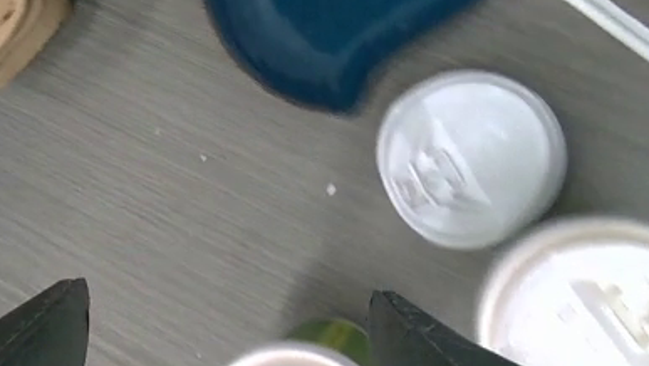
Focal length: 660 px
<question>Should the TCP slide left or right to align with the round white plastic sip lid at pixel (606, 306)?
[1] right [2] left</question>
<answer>[1] right</answer>
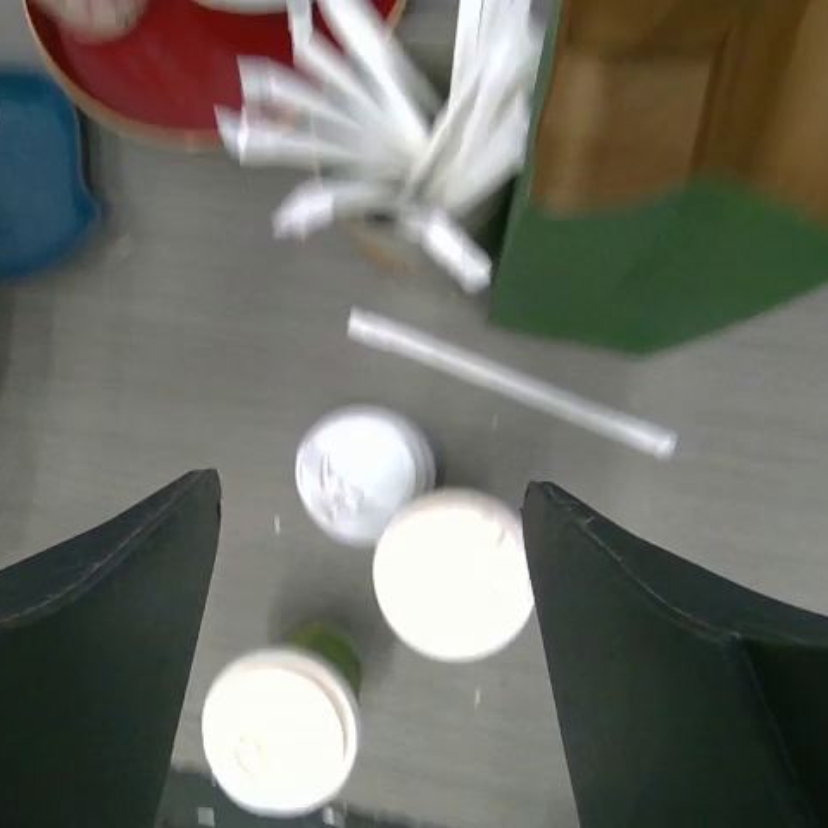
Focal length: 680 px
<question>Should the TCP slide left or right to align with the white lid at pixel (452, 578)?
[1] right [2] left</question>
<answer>[1] right</answer>
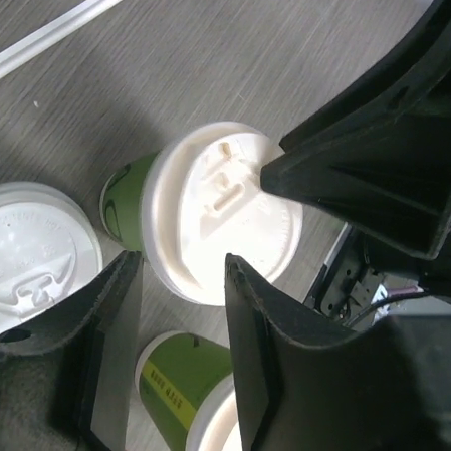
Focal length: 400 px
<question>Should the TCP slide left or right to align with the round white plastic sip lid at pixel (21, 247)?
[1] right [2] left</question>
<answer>[2] left</answer>
